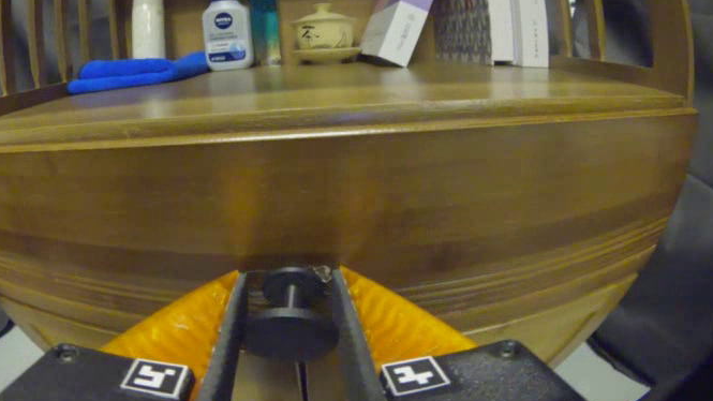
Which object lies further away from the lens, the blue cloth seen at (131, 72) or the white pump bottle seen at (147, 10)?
The white pump bottle.
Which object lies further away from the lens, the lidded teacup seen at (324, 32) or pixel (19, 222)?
The lidded teacup seen at (324, 32).
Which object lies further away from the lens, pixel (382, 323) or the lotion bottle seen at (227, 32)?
The lotion bottle seen at (227, 32).
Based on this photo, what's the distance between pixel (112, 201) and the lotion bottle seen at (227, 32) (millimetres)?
335 millimetres.
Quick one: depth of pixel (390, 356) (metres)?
0.090 metres.
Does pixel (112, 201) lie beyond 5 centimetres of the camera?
Yes.
